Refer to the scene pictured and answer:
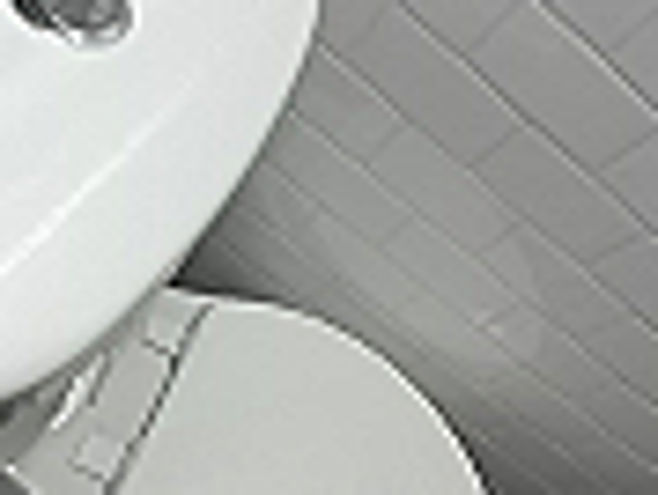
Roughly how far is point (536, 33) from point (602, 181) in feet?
0.47

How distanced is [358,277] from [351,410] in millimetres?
153

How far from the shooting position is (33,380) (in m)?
0.25

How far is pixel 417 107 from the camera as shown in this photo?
0.60 metres

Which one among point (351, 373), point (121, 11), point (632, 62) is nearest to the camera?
point (121, 11)

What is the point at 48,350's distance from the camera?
249mm

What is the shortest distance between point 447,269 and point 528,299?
0.299 feet

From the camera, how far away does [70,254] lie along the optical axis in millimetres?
266

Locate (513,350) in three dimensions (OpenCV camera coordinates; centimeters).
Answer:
(21.5, 12.0, 75.6)

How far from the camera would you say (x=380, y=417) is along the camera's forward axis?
0.76 meters

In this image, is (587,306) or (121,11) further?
(587,306)

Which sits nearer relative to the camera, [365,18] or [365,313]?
[365,18]

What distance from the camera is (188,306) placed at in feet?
2.36

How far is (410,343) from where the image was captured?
0.82m

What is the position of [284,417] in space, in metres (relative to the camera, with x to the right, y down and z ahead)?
(-0.047, 0.181, 0.695)

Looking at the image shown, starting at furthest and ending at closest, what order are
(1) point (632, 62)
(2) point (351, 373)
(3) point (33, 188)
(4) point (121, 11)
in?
(2) point (351, 373), (1) point (632, 62), (4) point (121, 11), (3) point (33, 188)

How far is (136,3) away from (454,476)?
0.63 meters

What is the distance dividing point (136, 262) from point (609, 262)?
1.604 feet

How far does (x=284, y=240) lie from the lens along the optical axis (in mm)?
779

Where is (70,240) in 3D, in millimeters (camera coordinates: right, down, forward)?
(-103, -3, 269)

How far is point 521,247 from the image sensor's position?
65.6cm

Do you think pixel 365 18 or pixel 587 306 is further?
pixel 587 306

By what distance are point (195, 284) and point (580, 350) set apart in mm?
493
